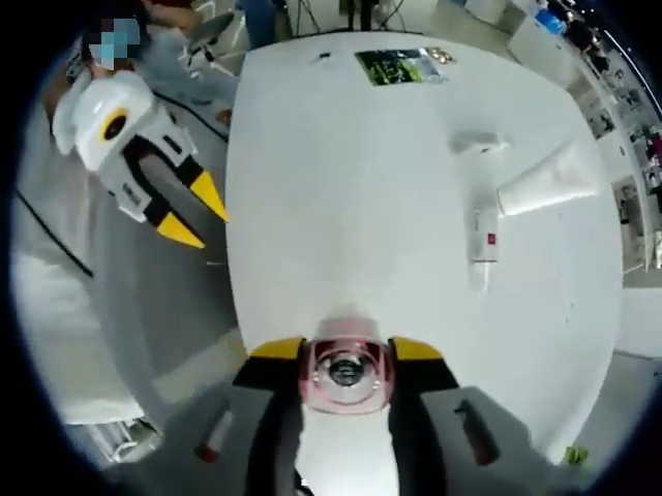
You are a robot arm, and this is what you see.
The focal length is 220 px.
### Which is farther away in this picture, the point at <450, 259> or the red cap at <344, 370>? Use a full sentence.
Of the point at <450, 259> and the red cap at <344, 370>, the one sitting further away is the point at <450, 259>.

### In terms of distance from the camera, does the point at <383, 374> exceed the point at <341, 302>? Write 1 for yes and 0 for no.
0

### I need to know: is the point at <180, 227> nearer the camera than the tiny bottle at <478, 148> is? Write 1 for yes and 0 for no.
1

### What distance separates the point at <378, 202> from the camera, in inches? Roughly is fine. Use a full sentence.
In camera coordinates, the point at <378, 202> has a depth of 11 inches.

